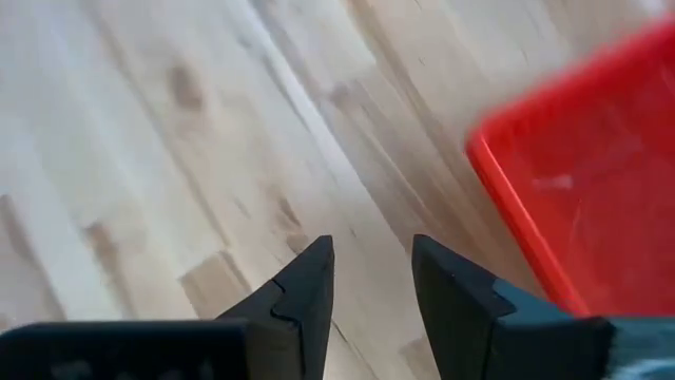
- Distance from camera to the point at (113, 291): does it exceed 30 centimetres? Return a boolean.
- false
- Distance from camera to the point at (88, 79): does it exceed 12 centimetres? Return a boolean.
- true
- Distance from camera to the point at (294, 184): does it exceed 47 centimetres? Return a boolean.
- false
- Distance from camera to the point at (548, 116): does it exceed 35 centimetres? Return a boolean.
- false
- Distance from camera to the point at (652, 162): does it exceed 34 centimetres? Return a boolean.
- false
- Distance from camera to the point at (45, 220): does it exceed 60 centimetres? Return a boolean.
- false
